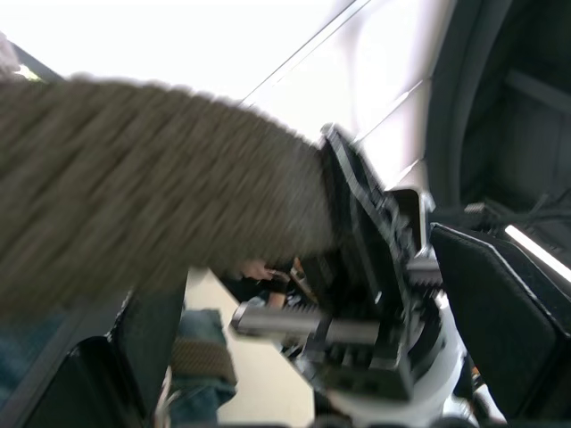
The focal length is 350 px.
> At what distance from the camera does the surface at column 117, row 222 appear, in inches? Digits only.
2.4
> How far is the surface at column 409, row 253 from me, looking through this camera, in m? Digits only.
0.123
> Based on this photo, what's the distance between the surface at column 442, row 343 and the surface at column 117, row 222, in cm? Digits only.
13.0
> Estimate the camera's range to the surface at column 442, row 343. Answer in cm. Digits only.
13.7
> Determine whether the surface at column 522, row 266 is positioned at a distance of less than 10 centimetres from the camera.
Yep.
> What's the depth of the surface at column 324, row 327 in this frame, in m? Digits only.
0.120
